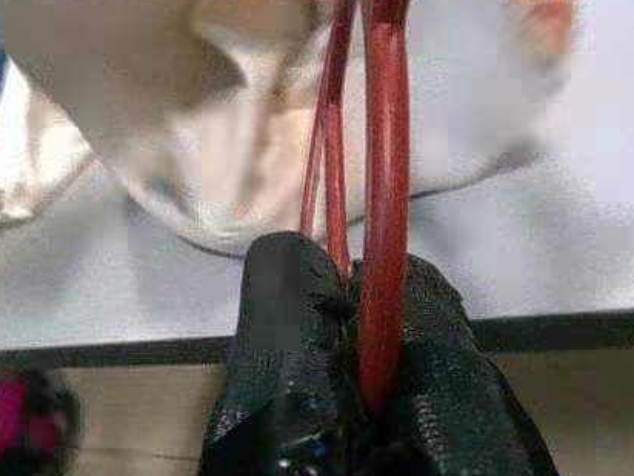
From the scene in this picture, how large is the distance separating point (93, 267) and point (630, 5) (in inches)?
10.26

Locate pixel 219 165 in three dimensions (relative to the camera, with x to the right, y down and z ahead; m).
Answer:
(-0.038, -0.028, 0.239)

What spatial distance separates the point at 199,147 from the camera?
0.790 feet

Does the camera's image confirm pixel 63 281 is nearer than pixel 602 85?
No

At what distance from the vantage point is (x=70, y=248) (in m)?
0.325

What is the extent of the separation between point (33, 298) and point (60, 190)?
0.323ft

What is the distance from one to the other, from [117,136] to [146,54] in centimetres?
3.4

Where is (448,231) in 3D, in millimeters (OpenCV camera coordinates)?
(44, -2, 208)

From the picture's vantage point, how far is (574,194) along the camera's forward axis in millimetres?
196

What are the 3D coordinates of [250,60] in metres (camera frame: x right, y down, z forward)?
(-0.026, -0.068, 0.239)

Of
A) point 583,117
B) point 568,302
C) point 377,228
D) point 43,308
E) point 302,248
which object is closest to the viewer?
point 377,228

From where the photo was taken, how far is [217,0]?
0.740 feet

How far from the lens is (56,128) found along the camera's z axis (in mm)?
404

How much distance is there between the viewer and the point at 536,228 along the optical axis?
193 mm

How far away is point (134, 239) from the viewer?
29.8 cm

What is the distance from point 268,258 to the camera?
0.084 meters

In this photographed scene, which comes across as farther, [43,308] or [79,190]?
[79,190]

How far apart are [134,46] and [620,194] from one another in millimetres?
165

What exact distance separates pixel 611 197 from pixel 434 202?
5.6 cm

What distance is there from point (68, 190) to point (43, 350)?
0.134 m

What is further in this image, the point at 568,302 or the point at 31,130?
the point at 31,130

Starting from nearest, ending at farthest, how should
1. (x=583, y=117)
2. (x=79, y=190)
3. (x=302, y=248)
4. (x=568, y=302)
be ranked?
(x=302, y=248)
(x=568, y=302)
(x=583, y=117)
(x=79, y=190)

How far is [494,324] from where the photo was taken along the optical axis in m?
0.181
